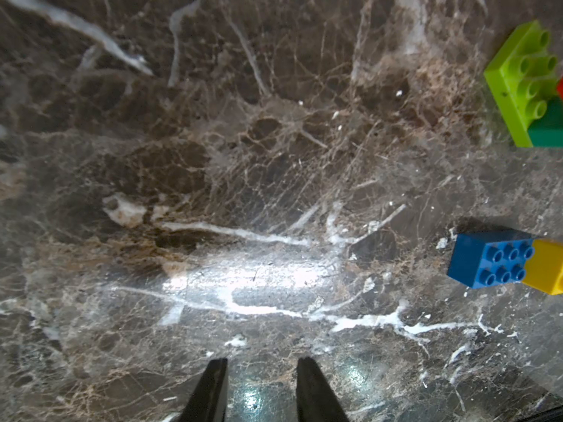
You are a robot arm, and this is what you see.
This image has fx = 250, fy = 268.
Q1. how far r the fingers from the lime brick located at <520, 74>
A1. The distance separating the lime brick located at <520, 74> from the fingertips is 8.1 in.

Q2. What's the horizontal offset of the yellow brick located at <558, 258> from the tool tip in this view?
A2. Seen from the wrist camera, the yellow brick located at <558, 258> is offset from the fingertips by 7.8 in to the right.

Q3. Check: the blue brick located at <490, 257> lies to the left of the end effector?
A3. no

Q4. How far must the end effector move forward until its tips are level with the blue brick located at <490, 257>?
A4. The fingertips would come level with the blue brick located at <490, 257> after a forward move of 3.1 in.

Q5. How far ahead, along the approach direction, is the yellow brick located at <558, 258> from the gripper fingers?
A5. The approach depth from the fingertips to the yellow brick located at <558, 258> is about 3.1 in.

